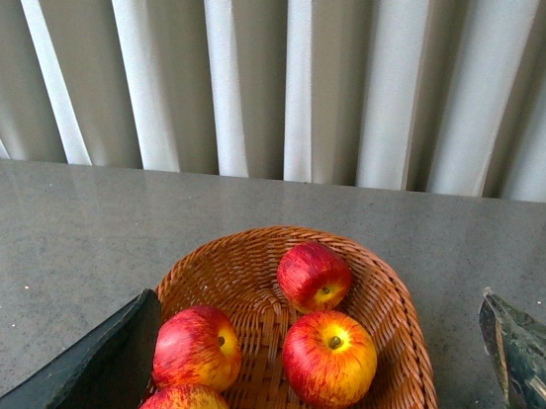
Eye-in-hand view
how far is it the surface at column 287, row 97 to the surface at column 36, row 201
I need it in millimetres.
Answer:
Best guess: 448 mm.
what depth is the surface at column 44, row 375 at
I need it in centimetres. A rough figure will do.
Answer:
Somewhere near 7 cm.
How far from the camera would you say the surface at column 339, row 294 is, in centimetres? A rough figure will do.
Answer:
Roughly 38 cm.
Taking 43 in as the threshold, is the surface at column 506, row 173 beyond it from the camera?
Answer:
nope
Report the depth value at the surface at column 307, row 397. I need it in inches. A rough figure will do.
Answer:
I'd say 12 in.
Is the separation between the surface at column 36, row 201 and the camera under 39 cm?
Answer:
nope
